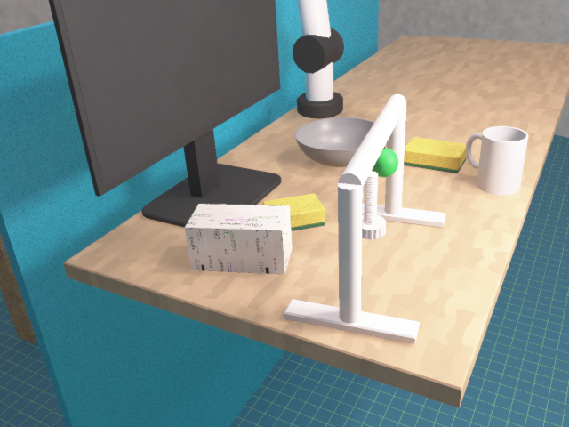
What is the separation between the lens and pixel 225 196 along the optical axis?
993 millimetres

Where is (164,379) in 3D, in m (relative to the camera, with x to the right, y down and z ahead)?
(-0.274, 0.379, 1.315)

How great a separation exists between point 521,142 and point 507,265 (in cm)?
22.6

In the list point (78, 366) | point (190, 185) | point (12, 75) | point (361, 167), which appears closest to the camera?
point (361, 167)

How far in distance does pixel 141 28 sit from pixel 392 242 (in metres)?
0.463

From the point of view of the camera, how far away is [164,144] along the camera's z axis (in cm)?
85.7

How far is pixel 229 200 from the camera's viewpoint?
38.49 inches

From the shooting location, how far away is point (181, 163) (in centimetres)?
121.9

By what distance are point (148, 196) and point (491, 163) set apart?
644 millimetres

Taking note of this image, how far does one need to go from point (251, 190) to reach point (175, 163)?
0.266 meters

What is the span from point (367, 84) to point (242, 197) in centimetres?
71.7

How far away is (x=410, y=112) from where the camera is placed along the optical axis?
1.339m

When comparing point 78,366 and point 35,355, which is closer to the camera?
point 78,366

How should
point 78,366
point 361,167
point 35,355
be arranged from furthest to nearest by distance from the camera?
point 35,355, point 78,366, point 361,167

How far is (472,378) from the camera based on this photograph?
1.750 meters

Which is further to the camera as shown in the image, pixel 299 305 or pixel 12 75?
pixel 12 75

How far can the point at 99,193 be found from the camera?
0.760 meters

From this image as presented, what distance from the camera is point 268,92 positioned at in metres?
1.102

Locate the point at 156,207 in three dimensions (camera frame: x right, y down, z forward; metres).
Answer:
(-0.215, -0.010, 0.970)

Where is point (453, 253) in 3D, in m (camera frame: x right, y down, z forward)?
(0.241, 0.058, 0.817)

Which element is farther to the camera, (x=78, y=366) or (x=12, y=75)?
(x=78, y=366)

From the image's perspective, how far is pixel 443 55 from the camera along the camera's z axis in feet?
5.807

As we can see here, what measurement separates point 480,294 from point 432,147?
411mm
